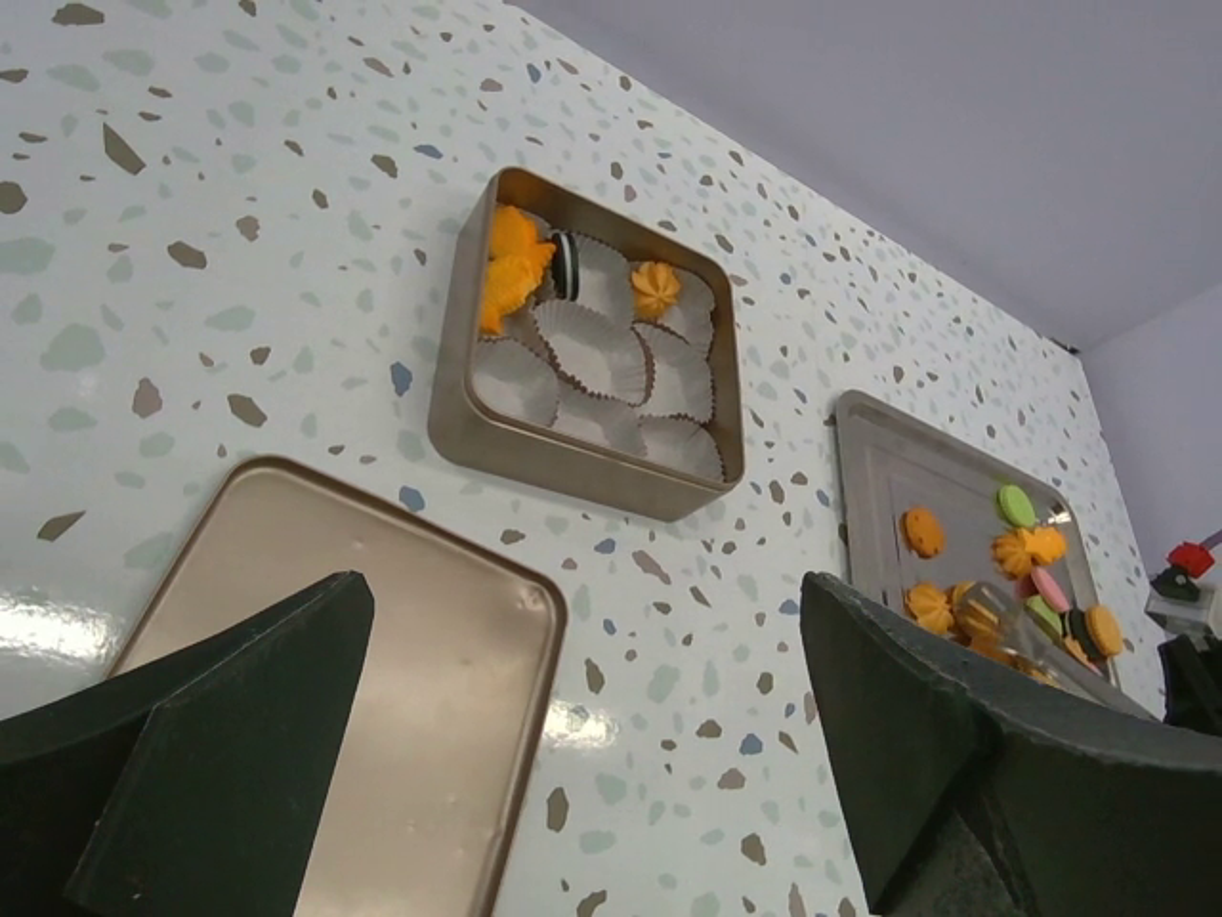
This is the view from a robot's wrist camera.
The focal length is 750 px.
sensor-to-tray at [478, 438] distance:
38.9 centimetres
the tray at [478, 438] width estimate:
19.3 centimetres
